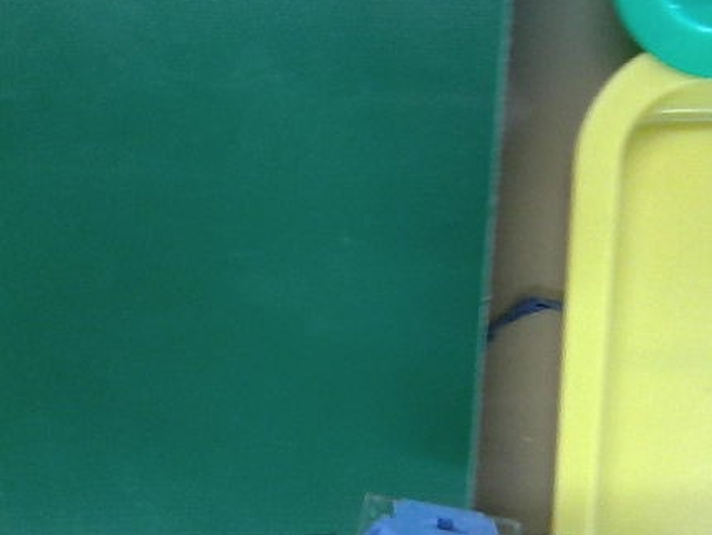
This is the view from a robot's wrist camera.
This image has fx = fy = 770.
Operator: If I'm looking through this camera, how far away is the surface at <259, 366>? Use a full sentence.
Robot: In this image, the depth of the surface at <259, 366> is roughly 0.202 meters.
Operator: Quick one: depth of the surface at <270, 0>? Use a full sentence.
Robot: The distance from the camera to the surface at <270, 0> is 0.185 meters.
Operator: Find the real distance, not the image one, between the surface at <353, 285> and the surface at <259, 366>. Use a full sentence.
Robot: The real-world distance between the surface at <353, 285> and the surface at <259, 366> is approximately 0.033 meters.
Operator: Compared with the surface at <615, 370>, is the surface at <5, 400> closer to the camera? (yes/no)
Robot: Yes.
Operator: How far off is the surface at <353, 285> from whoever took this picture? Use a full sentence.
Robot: The camera sees the surface at <353, 285> at a depth of 0.198 meters.
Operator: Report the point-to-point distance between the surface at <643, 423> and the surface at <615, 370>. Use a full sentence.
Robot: In the real scene, the surface at <643, 423> and the surface at <615, 370> are separated by 0.025 meters, point to point.
